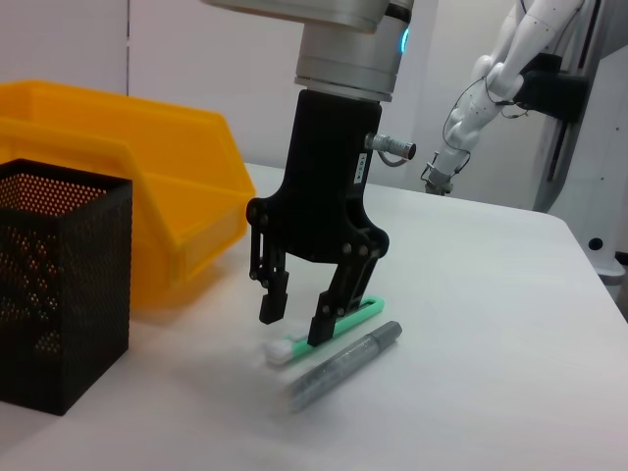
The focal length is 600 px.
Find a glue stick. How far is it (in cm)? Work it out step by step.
Position in the image: (345, 366)
Opposite edges: (336, 354), (351, 376)
Apparent size = √((351 − 336)² + (376 − 354)²) = 27 px
True size ≈ 1.6 cm
Distance = focal length × true size / apparent size = 600 × 1.6 / 27 = 35.6 cm
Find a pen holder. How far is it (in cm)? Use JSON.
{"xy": [59, 285], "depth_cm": 28.2}
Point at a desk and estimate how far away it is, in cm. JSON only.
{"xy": [491, 295], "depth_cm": 50.7}
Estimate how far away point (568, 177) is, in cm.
193.5
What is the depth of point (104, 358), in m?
0.34
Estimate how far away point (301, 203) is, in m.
0.32
